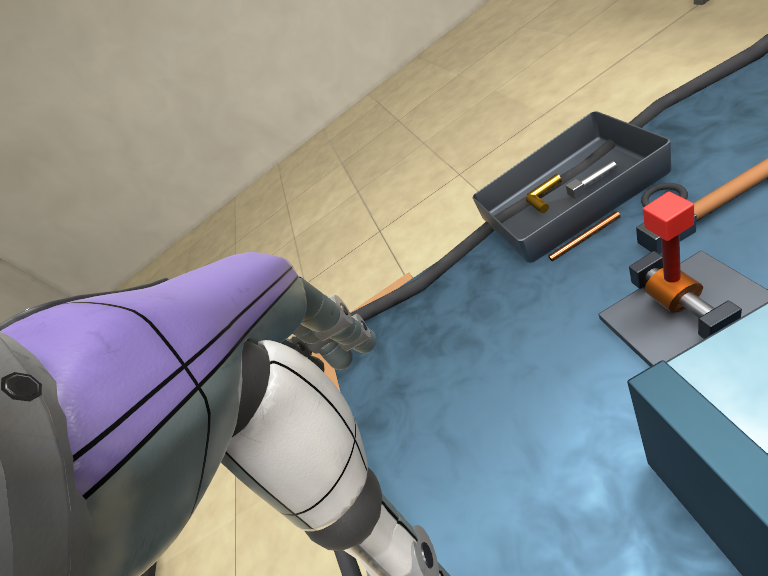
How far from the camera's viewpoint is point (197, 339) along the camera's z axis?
72 mm

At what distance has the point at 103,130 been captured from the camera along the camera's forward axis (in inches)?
142.59

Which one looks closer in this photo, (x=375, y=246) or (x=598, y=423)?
(x=598, y=423)

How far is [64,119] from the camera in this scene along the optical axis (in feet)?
11.454

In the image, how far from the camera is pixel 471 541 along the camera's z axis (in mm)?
462

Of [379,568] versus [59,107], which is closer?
[379,568]

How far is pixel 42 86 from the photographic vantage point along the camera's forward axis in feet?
10.877

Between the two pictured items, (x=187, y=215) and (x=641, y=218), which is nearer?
(x=641, y=218)

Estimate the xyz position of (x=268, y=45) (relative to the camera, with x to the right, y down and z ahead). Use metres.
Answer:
(-1.048, -2.200, 3.592)

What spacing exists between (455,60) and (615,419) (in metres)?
3.689

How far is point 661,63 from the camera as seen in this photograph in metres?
2.083

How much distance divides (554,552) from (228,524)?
1.788m

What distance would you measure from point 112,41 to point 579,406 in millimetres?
4322

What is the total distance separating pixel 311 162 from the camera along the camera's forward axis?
3.772 metres

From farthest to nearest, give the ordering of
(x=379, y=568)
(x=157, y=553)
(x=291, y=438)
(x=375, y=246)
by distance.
(x=375, y=246) → (x=379, y=568) → (x=291, y=438) → (x=157, y=553)

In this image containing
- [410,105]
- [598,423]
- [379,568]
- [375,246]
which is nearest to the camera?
[379,568]

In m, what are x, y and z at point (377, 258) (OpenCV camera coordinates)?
(-0.039, -0.176, 2.355)

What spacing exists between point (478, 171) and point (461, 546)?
2.180 meters

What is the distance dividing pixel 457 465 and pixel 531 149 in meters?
2.102

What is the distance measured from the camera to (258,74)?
3.705m

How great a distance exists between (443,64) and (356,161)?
1237 millimetres

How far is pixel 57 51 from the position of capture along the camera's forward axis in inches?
126.44

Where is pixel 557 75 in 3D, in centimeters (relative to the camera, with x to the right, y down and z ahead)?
(110.1, -134.8, 251.2)
